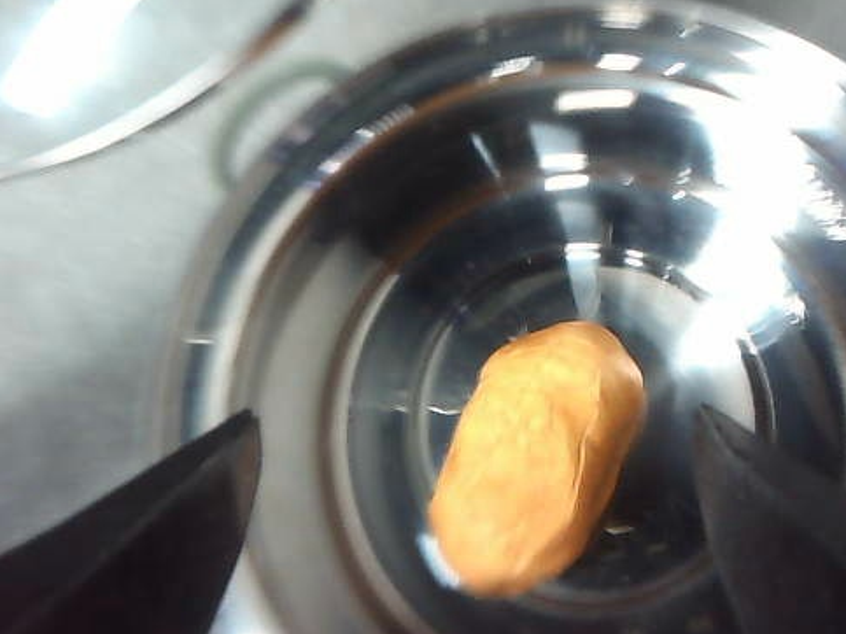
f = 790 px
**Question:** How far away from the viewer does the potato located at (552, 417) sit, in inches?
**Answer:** I'd estimate 9.3 inches.

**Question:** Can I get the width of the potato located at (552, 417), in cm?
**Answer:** About 5.4 centimeters.

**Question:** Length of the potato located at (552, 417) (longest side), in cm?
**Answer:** close to 8.8 centimeters

